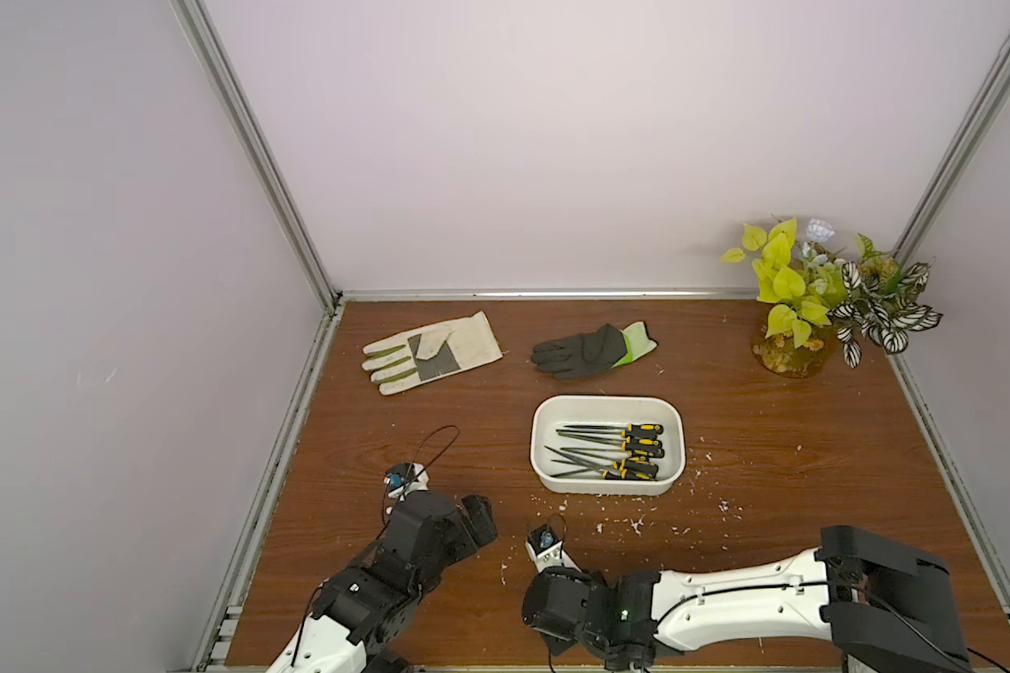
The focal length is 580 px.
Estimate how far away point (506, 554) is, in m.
0.888
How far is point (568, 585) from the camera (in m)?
0.615
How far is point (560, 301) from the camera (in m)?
1.243
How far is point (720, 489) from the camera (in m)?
0.960
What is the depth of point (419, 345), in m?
1.153
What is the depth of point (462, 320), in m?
1.189
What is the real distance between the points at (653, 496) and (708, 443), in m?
0.149
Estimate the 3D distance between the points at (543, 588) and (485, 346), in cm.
60.6
